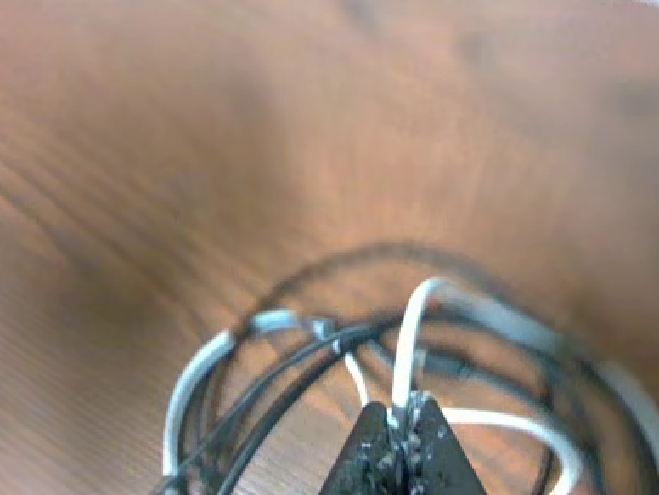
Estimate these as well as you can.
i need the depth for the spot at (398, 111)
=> 35.1 cm
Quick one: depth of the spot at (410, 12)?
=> 38.5 cm
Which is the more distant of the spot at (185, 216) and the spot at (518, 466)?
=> the spot at (185, 216)
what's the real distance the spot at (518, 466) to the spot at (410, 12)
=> 30.2 cm
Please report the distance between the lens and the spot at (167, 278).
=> 32.3 cm
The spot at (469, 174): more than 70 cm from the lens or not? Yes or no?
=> no
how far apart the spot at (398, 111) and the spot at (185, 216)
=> 14.6 cm
